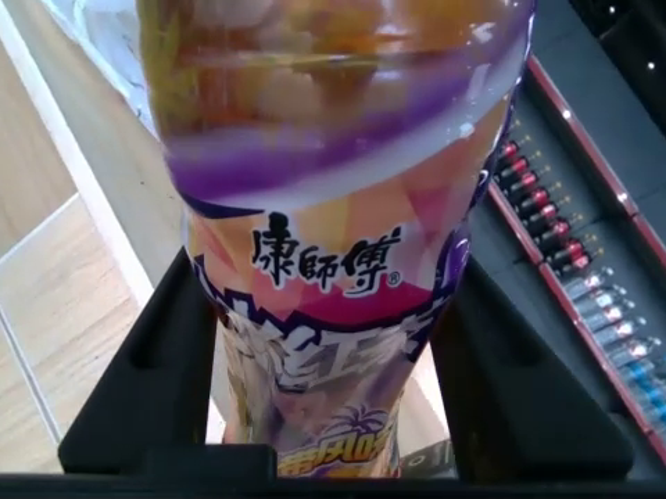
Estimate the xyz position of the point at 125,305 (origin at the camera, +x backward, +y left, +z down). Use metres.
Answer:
(-0.309, 0.147, 0.040)

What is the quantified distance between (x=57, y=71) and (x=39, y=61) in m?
0.01

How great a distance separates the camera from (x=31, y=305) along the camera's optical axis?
1.124ft

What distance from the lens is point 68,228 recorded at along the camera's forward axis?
32.0 cm

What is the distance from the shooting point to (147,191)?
1.215 feet

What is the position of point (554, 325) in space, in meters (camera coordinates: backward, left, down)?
(-2.034, -0.926, 0.322)

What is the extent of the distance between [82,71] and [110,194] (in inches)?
5.20

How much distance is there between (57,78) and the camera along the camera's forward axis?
0.34 meters

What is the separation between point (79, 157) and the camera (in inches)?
12.49

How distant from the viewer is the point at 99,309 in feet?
1.04

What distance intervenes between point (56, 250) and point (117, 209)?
58mm

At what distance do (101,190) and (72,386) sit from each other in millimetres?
154

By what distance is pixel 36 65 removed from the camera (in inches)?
12.80

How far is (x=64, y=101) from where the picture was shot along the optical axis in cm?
33.1

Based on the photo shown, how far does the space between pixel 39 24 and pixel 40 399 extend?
12.35 inches

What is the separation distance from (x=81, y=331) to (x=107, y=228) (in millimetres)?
85

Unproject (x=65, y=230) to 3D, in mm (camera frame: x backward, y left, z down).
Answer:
(-321, 200, -14)

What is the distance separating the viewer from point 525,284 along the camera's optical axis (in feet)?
6.82
